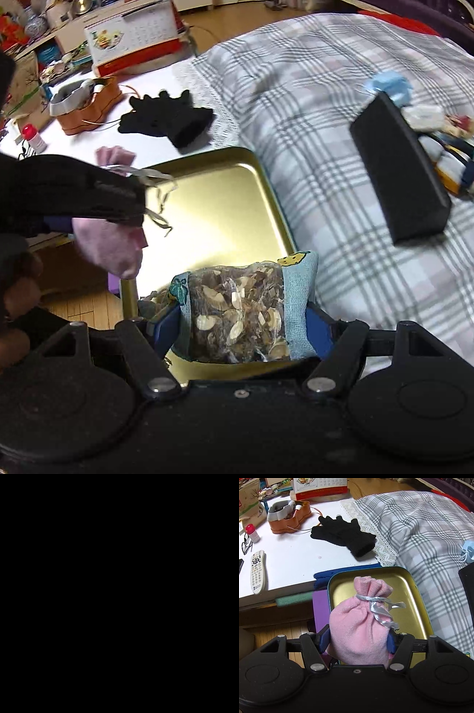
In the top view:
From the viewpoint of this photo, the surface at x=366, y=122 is 26.4 cm away.
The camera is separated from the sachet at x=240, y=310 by 13.0 cm.
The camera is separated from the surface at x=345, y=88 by 32.8 cm.
